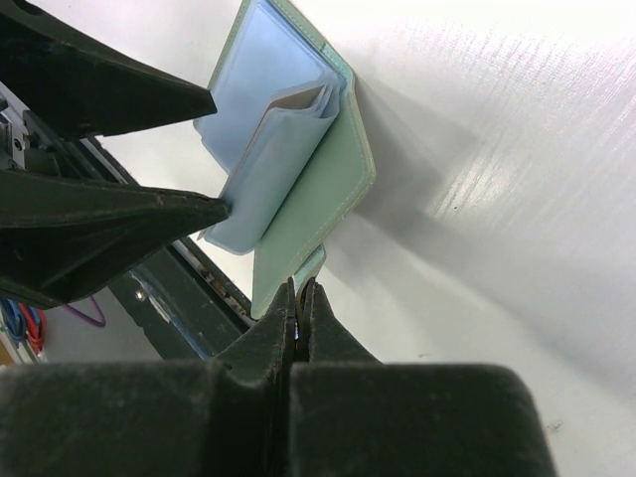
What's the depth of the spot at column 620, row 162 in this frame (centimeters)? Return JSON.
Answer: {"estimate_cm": 13.0}
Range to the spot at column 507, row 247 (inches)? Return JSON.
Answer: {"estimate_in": 6.3}
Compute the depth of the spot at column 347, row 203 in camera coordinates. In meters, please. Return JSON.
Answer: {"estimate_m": 0.140}
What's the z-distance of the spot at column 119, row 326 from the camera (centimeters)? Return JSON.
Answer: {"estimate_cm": 45.3}
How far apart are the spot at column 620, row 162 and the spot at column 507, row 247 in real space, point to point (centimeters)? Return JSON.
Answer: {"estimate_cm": 4.9}
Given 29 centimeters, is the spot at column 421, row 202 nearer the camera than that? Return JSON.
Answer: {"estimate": true}
